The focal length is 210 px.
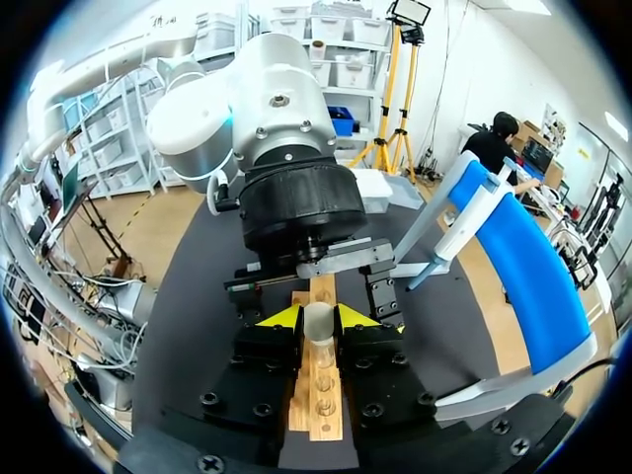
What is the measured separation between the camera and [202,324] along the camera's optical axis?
30.6cm

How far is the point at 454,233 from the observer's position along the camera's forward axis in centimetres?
20.1

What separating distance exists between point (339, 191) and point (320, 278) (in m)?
0.221

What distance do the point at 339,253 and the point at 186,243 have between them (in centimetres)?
45.7

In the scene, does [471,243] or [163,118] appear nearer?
[163,118]

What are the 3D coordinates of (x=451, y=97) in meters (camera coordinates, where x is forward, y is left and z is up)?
(1.702, -1.545, 1.565)

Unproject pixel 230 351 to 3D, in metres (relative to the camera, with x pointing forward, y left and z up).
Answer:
(0.278, 0.147, -0.198)

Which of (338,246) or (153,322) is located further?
(153,322)

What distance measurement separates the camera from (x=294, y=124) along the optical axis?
0.463 feet

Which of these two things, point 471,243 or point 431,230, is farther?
point 471,243

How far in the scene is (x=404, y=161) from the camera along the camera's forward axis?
7.525ft

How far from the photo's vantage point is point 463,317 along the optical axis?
31.7 cm

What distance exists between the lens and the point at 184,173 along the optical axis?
217mm

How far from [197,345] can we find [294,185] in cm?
35.4

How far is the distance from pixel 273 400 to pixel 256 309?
90mm

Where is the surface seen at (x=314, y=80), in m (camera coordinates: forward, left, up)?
(0.164, 0.005, 0.145)

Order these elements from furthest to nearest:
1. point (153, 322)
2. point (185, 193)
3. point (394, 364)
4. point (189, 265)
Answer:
1. point (185, 193)
2. point (189, 265)
3. point (153, 322)
4. point (394, 364)

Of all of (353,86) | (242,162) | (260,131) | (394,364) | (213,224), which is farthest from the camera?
(353,86)

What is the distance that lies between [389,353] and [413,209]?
0.538 metres

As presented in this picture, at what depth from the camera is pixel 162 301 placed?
32.4 centimetres

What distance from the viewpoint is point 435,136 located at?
208.4 centimetres

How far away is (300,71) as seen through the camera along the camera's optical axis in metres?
0.153

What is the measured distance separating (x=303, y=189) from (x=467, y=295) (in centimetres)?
45.0
